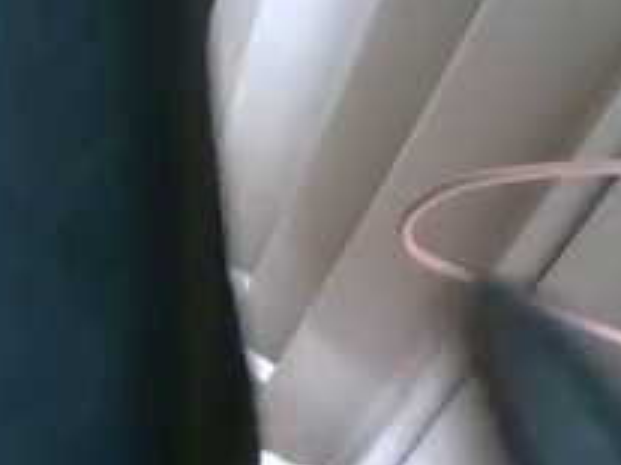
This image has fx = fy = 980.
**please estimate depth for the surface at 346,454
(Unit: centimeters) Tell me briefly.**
Around 132.8 cm.

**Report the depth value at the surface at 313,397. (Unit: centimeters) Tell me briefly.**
Maybe 137.3 cm.

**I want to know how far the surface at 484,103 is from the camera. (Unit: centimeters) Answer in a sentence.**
It's about 96.2 cm away.

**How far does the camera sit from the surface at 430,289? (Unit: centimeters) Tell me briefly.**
109.1 cm.

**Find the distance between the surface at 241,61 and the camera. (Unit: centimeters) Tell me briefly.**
Estimated at 127.4 cm.

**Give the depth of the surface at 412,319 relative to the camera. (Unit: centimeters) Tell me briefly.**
Close to 113.6 cm.

